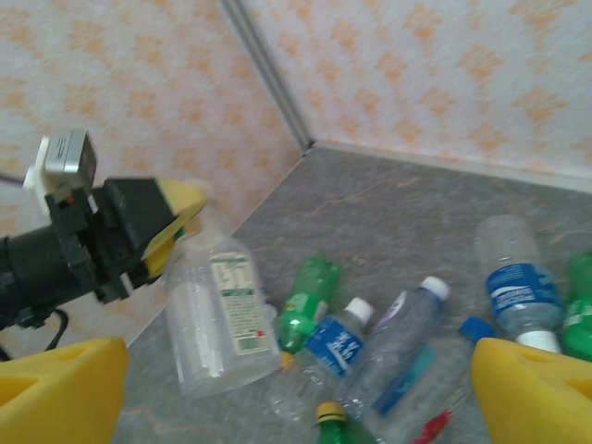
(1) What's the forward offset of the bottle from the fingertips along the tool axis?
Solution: 0.114 m
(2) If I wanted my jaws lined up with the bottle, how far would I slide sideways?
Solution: left 0.054 m
